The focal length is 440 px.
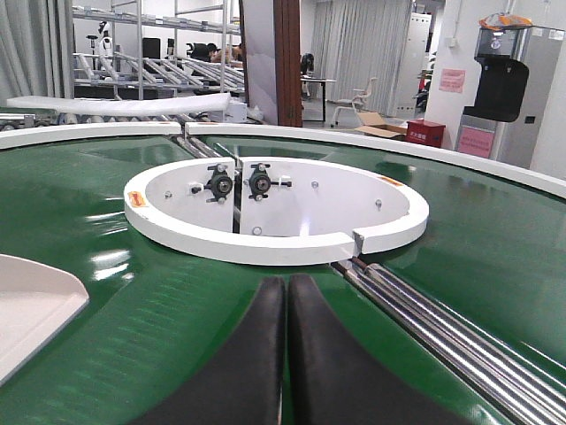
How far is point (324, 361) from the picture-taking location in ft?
0.25

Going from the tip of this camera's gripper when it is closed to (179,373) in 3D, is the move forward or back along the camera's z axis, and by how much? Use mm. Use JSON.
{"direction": "forward", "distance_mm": 332}

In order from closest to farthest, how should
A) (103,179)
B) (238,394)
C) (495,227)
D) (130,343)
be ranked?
(238,394) → (130,343) → (495,227) → (103,179)

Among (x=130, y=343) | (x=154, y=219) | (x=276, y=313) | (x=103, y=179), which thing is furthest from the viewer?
(x=103, y=179)

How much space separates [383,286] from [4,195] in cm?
76.2

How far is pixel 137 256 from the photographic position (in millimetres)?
681

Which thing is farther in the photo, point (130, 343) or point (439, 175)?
point (439, 175)

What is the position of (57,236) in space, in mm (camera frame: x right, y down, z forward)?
(-375, 64, 728)

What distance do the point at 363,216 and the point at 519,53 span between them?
8.564ft

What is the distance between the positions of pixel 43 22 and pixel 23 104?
2.317 feet

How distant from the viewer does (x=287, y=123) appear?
85.11 inches

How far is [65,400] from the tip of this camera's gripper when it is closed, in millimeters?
384

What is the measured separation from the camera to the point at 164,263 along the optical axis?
0.67 meters

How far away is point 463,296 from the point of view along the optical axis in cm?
65.6

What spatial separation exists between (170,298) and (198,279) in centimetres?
6.0

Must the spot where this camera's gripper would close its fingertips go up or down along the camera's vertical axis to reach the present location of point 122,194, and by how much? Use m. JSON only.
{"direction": "up", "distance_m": 0.038}

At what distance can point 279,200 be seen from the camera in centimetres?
121.8

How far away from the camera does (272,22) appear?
2.02m

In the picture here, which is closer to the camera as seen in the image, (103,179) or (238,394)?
(238,394)

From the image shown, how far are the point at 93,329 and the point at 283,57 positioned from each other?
5.766 feet

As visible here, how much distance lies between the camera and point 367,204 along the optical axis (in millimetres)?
1121

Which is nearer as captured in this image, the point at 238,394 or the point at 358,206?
the point at 238,394

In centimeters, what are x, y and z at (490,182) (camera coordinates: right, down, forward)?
(62.0, -4.6, 132.0)

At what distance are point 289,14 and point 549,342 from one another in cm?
179.8

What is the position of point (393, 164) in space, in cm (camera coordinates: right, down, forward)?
(36.4, -11.2, 145.1)

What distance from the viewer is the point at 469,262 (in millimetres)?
768

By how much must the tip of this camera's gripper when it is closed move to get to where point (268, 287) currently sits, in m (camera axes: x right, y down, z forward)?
(-0.004, -0.008, -0.014)
